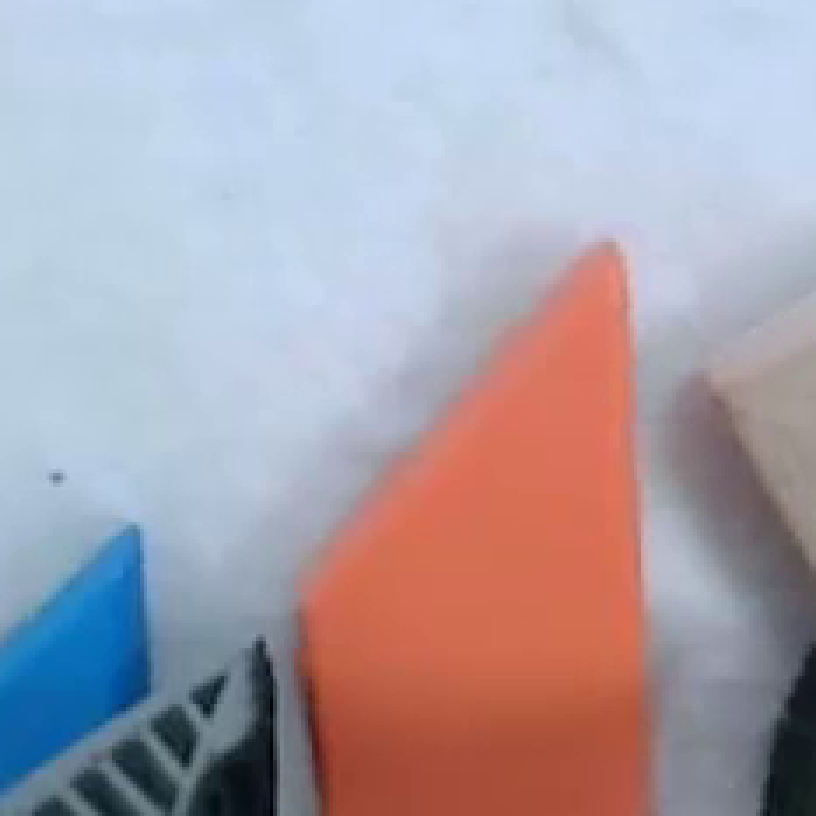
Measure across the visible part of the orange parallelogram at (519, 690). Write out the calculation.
Real size ≈ 2.6 cm
Endpoints: (311, 702), (650, 684)
Apparent size = sqrt((650 - 311)^2 + (702 - 684)^2) = 339 px
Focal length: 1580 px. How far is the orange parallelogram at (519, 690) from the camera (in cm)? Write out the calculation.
Depth = focal length * real size / apparent size = 1580 * 2.6 / 339 = 12.1 cm
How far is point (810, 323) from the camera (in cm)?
11.0
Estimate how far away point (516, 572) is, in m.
0.116
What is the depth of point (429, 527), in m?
0.115
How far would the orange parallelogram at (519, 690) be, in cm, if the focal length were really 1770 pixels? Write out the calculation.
Depth = focal length * real size / apparent size = 1770 * 2.6 / 339 = 13.6 cm
